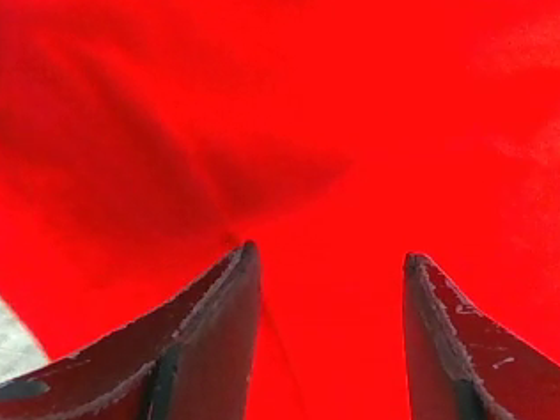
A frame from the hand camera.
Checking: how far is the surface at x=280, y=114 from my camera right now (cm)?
~18.3cm
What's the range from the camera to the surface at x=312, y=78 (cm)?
~18.1cm
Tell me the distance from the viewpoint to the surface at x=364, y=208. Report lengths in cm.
~20.2cm
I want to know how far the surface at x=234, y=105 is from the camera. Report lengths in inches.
~7.1in
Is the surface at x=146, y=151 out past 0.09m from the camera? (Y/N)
Y
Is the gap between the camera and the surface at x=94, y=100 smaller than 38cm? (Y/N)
Y
